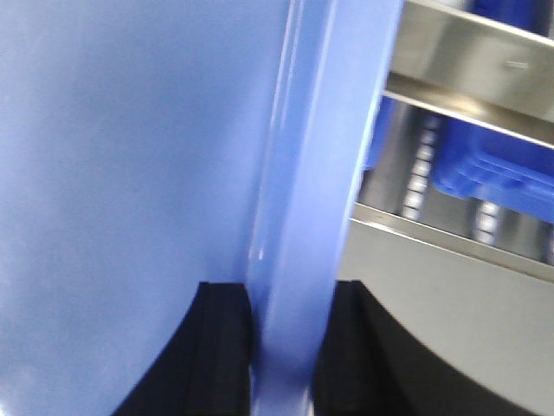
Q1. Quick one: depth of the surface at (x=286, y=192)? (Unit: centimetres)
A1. 9.9 cm.

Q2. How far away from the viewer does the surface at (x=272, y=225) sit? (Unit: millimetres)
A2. 104 mm.

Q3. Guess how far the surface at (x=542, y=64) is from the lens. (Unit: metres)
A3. 0.249 m.

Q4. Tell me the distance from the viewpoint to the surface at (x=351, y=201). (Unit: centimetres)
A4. 9.3 cm.

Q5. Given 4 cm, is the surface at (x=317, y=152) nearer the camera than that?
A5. Nope.

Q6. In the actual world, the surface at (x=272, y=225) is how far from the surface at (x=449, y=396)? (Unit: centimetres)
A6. 5.3 cm.

